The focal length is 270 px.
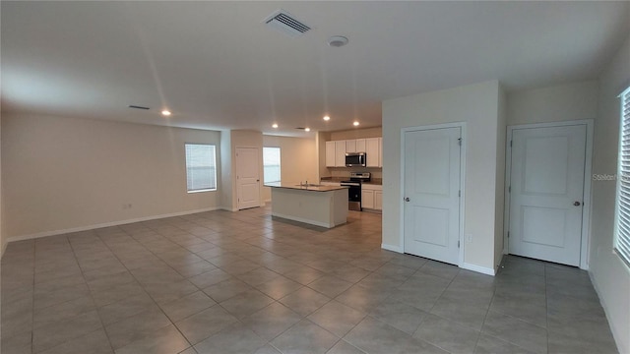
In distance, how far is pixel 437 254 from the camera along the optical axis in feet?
13.2

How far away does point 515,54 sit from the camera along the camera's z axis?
8.53ft

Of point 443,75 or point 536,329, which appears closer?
point 536,329

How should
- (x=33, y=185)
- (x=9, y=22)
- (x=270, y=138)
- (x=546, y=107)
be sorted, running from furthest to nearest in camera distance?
(x=270, y=138)
(x=33, y=185)
(x=546, y=107)
(x=9, y=22)

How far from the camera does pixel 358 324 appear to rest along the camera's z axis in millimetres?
2492

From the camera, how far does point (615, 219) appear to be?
2436 mm

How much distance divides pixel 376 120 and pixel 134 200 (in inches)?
247

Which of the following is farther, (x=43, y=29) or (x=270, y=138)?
(x=270, y=138)

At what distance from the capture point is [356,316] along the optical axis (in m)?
2.63

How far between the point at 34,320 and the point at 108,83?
2681 mm

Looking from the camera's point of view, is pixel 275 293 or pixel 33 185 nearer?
pixel 275 293

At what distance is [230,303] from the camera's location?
115 inches

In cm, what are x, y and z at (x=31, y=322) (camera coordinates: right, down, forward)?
(-270, 139, 261)

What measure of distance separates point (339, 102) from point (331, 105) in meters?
0.26

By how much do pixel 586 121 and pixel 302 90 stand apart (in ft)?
12.4

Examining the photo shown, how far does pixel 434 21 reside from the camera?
1962 millimetres

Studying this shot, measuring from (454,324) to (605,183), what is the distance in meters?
2.20

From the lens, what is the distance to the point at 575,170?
369 cm

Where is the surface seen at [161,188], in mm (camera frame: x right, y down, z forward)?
(-4081, 302, 7289)

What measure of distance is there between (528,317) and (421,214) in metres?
1.79

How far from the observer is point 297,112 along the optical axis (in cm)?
545

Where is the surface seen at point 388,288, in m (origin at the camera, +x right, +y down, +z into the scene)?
(0.86, 1.30, 3.19)

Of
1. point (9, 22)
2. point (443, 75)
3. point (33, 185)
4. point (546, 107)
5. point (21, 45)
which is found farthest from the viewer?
point (33, 185)
